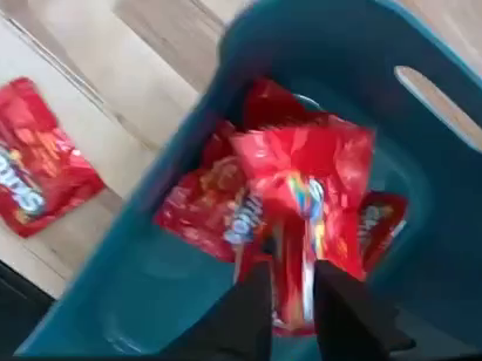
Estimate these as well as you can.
In the pointing direction, the distance still to close between the jaws and the red candy packet near (7, 140) is 5.7 inches.
The arm's lateral step to align the jaws with the red candy packet near (7, 140) is 6.8 inches to the left.
